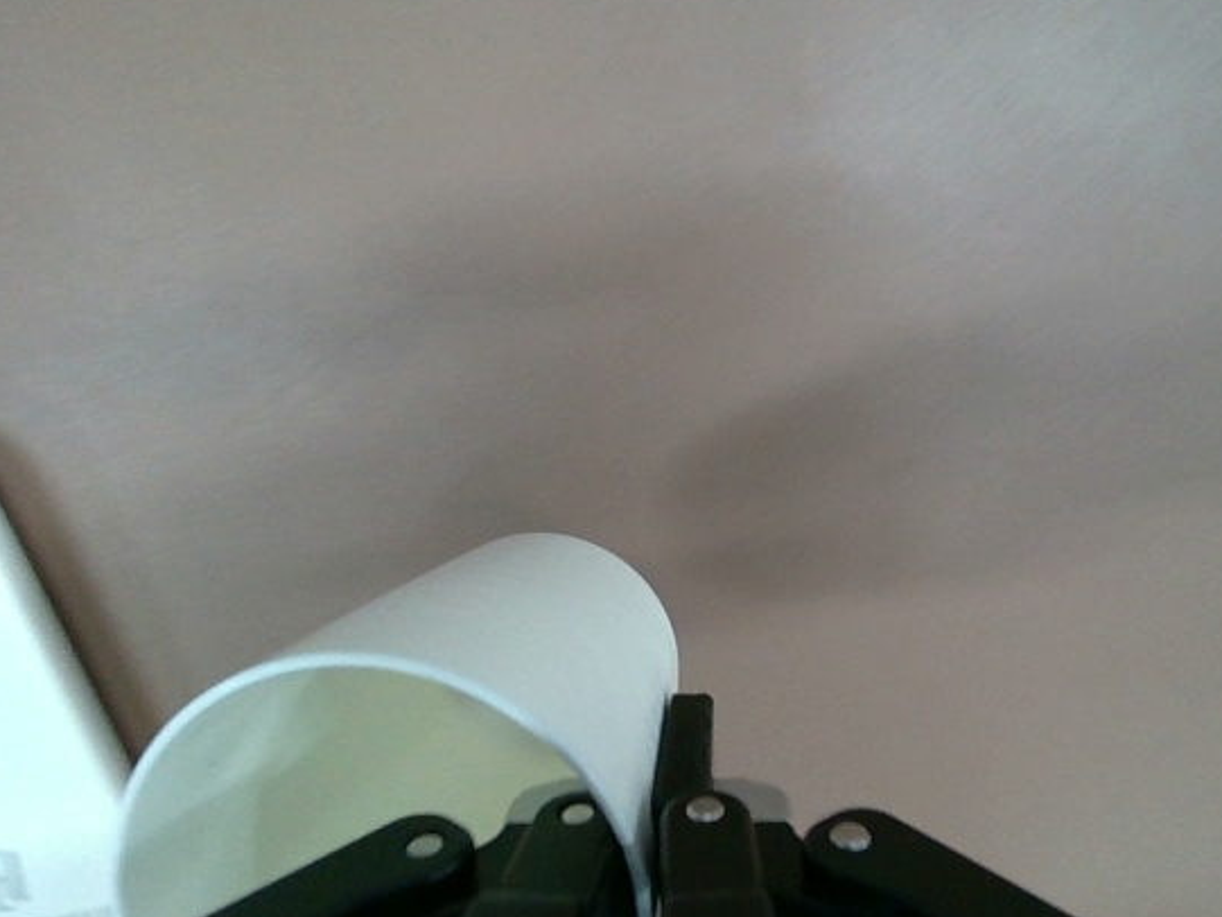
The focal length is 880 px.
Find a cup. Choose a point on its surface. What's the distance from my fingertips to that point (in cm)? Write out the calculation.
Where the fingertips would meet: at (661, 739), depth ≈ 16.4 cm
Cup: at (511, 671), depth ≈ 12.0 cm
Forward = object depth - fingertip depth = 12.0 - 16.4 = -4.4 cm
Right of the fingertips ≈ -1.8 cm
Down from the fingertips ≈ -2.5 cm
Straight-line distance = √(forward² + right² + down²) = √((-4.4)² + (-1.8)² + (-2.5)²) = 5.4 cm
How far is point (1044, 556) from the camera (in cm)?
24.8
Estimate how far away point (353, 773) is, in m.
0.166
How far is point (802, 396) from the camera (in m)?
0.242
